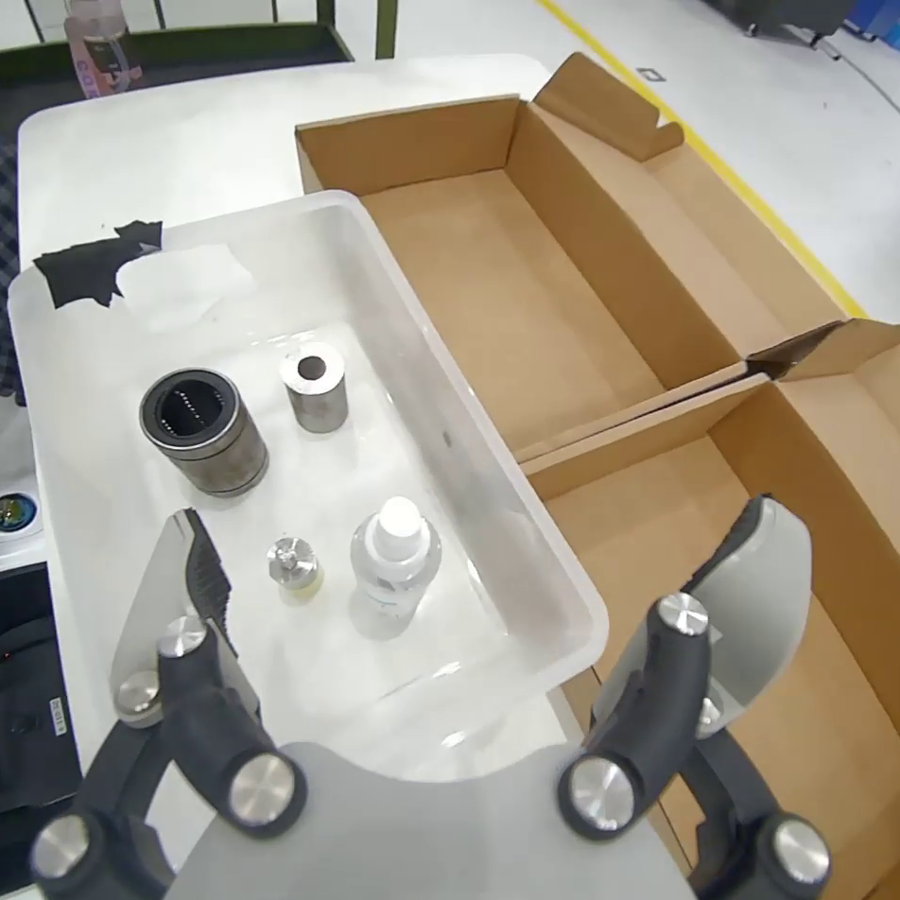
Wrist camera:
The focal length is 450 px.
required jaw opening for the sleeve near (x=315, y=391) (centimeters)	3.5
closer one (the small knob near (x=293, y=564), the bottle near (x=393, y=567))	bottle
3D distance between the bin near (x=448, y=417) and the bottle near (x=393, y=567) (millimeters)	103
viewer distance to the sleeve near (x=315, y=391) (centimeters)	26.7
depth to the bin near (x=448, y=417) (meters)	0.249
